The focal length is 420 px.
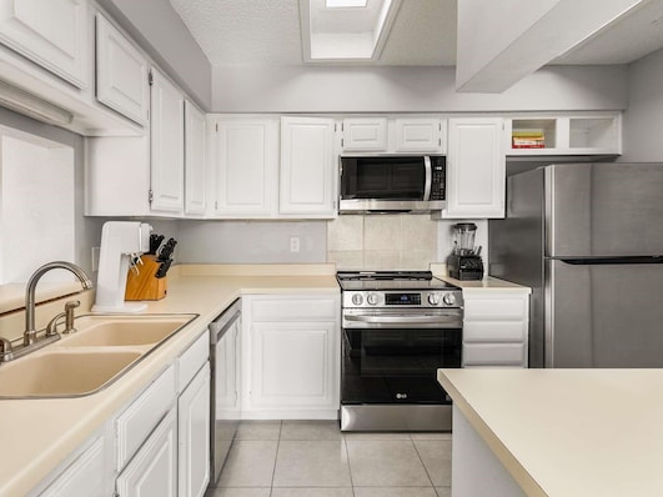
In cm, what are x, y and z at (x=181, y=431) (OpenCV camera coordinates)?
(-54, 66, 153)

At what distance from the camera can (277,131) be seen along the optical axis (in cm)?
299

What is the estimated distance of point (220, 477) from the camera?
86.6 inches

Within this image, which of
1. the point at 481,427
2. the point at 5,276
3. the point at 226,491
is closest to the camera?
the point at 481,427

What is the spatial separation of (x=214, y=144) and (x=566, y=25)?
8.18ft

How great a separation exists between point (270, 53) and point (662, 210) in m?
2.55

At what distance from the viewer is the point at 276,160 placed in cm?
299

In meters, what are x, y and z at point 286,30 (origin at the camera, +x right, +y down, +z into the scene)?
(-0.27, -1.30, 2.44)

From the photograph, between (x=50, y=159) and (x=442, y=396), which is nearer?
(x=50, y=159)

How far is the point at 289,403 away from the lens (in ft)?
9.14

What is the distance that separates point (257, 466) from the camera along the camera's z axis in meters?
2.30

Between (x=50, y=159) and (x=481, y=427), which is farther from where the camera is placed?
(x=50, y=159)

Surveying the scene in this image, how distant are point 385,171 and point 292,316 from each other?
118cm

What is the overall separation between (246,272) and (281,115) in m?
1.23

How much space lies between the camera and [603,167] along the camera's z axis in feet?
8.05

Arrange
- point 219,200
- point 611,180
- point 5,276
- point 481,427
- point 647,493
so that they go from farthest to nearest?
1. point 219,200
2. point 611,180
3. point 5,276
4. point 481,427
5. point 647,493

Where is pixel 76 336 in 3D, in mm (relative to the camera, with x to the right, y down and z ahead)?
(-965, 332, 1562)

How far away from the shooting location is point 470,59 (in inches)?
46.1

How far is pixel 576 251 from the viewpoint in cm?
249

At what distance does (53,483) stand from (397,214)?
111 inches

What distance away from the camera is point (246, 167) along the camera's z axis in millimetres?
2987

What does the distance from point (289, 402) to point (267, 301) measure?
0.68m
